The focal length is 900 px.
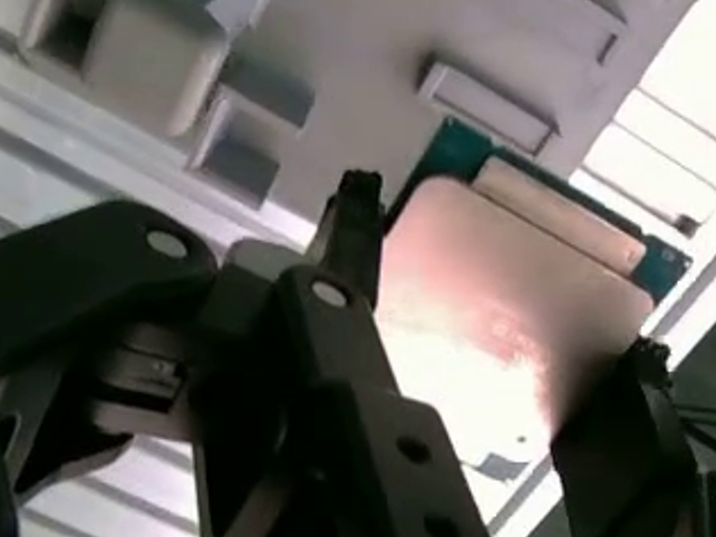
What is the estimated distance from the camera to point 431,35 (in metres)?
0.357

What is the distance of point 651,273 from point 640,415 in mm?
27

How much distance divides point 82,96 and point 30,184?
56 mm

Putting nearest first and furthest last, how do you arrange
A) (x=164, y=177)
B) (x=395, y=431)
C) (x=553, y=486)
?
(x=395, y=431)
(x=164, y=177)
(x=553, y=486)

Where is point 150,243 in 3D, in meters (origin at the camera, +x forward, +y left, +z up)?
(0.107, 0.024, 0.003)

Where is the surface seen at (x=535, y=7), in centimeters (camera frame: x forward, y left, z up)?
(34.0, -6.6, 9.5)

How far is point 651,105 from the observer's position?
1.207ft

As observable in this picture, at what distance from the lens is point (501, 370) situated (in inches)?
5.65

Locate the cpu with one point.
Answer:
(492, 361)

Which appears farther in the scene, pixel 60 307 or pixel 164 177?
pixel 164 177

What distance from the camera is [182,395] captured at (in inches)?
4.15

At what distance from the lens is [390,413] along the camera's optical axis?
0.088m

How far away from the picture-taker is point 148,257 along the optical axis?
0.342 ft

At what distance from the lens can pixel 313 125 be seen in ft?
1.238

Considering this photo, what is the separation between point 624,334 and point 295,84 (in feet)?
0.828

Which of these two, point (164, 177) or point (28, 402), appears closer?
point (28, 402)

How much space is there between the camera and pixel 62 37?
0.346 m

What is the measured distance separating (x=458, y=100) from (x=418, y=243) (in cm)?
22.9
